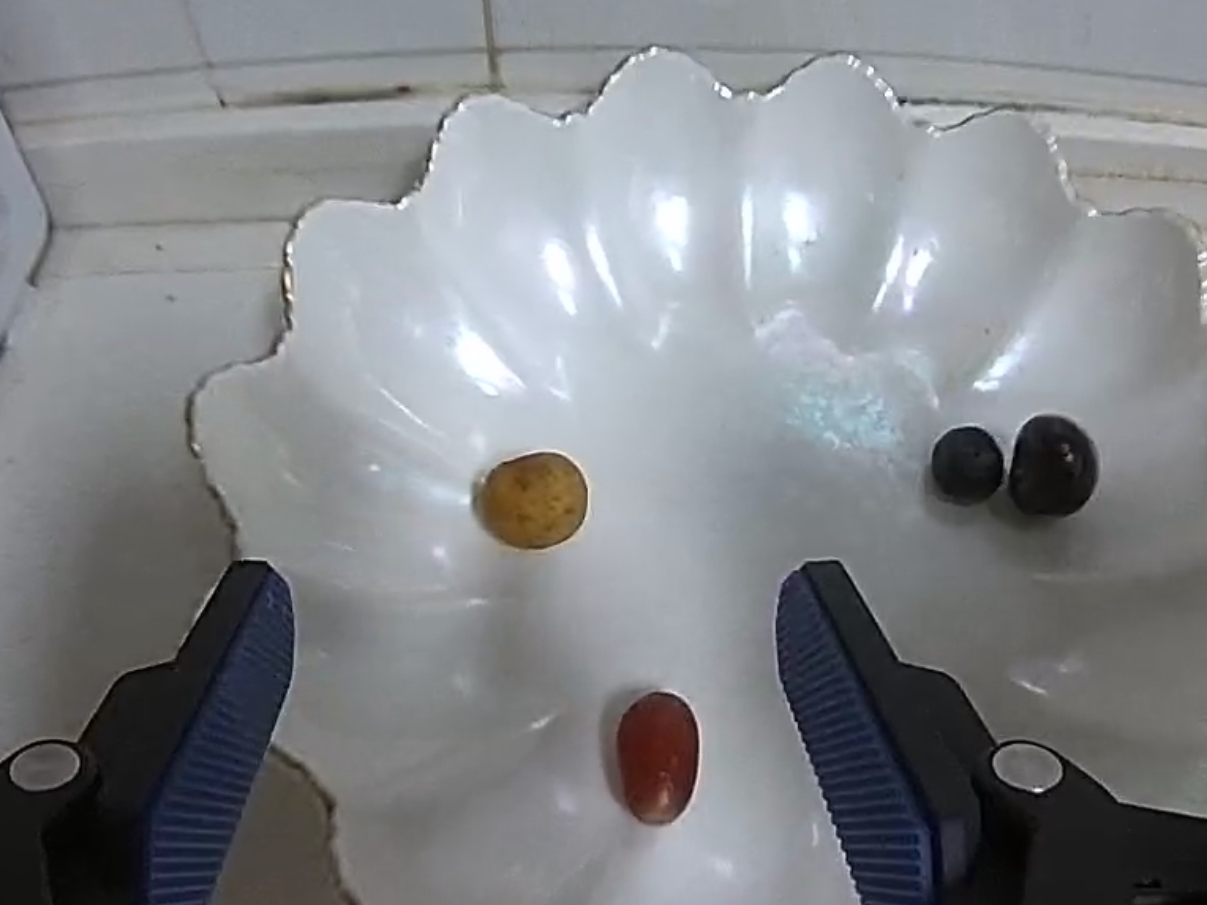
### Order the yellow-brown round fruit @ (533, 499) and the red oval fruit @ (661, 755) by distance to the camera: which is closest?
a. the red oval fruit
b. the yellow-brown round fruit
a

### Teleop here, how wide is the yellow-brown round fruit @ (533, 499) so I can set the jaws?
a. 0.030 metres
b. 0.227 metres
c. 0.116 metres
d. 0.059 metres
a

